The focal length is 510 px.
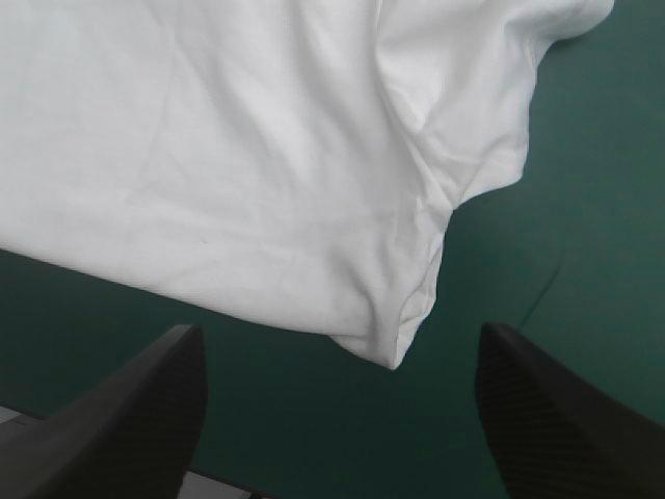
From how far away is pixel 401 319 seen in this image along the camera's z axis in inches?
9.24

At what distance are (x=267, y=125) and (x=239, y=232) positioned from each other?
0.053m

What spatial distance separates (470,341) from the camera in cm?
23.8

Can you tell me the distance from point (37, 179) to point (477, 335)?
227 millimetres

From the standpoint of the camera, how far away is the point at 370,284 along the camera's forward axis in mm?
225

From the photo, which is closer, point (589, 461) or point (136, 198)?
point (589, 461)

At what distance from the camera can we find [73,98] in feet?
0.824

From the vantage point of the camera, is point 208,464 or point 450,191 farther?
point 208,464

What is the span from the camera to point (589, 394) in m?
0.087

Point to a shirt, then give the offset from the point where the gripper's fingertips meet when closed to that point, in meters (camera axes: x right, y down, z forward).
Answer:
(261, 156), offset (-0.034, -0.064, 0.117)

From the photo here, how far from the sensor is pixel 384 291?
220 millimetres

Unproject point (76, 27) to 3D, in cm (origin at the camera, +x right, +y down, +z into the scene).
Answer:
(-12.2, -9.5, 24.9)

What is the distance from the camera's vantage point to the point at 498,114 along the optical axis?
20.3 cm

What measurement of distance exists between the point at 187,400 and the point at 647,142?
0.211m

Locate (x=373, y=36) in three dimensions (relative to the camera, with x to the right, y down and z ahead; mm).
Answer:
(18, -81, 222)

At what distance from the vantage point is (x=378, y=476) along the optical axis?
0.251 meters

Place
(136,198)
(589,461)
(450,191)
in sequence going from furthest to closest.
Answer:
(136,198)
(450,191)
(589,461)

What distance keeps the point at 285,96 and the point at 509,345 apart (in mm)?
161
